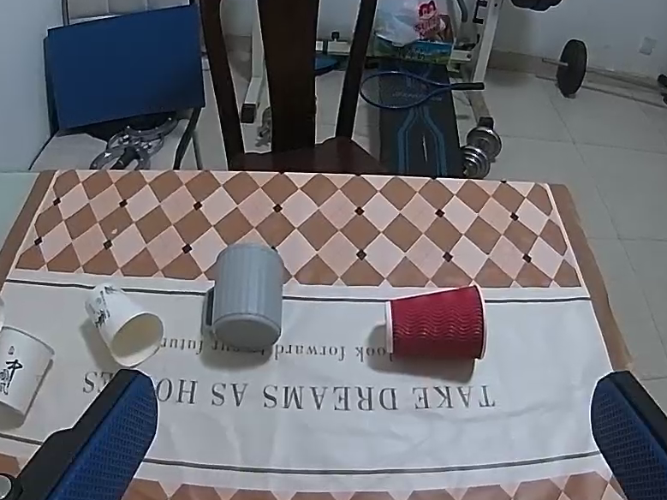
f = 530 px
Seen from the wrist camera, is moving the grey ribbed mug seen at [249, 294] toward the white paper cup seen at [125, 324] a move to the right or to the left?
Answer:
Left
Hey, quick question: would the red ribbed paper cup seen at [437, 324] be too wide for the gripper if the fingers open to 21 cm? Return a boolean.
Answer:
False
Should the red ribbed paper cup seen at [437, 324] go left or right if it is to be horizontally centred in this photo?
Answer:
Left
Does the grey ribbed mug seen at [249, 294] measure over 5 cm across? Return a boolean.
Answer:
True
